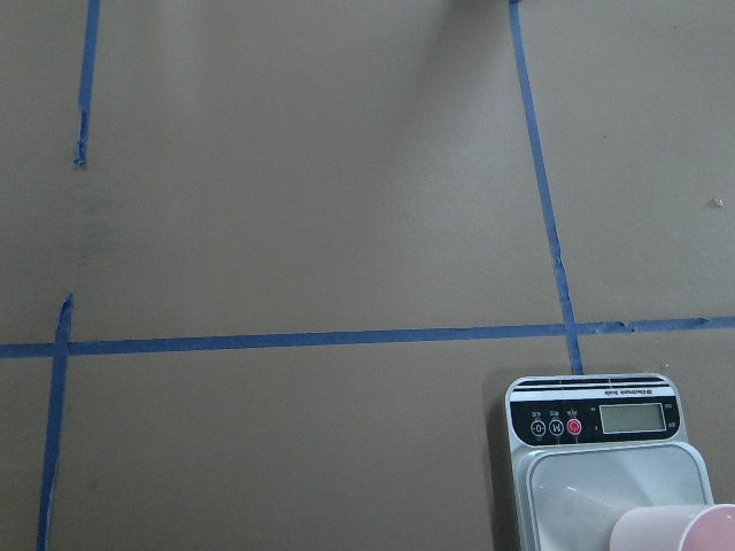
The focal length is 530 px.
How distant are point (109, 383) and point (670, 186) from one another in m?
0.520

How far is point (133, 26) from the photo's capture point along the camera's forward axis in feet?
1.550

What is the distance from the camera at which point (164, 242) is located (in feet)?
1.387

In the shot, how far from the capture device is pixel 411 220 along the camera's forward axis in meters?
0.461

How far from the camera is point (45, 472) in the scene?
0.366 metres

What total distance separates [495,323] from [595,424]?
108 millimetres

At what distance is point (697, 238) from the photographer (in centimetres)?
50.0

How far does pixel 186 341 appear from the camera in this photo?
0.405m

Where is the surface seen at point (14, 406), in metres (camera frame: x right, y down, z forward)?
(-0.249, 0.090, 0.374)

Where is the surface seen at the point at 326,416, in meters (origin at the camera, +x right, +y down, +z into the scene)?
(-0.031, 0.104, 0.405)

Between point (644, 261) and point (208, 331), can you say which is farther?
point (644, 261)

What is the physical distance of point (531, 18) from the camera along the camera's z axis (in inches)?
21.39

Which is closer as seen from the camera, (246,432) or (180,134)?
(246,432)

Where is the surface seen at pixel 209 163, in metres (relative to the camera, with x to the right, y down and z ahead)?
(-0.133, -0.096, 0.447)

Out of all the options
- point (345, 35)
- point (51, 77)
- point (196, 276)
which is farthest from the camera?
point (345, 35)

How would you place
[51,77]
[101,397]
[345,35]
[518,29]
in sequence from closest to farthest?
[101,397] < [51,77] < [345,35] < [518,29]

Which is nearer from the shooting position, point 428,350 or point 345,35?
point 428,350

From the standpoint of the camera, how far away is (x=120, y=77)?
0.457 m

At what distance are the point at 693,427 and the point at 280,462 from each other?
0.341 metres

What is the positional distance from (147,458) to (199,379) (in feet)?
0.209

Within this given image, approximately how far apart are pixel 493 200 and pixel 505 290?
8.4cm

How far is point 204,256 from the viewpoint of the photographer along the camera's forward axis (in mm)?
425

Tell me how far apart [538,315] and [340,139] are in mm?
229
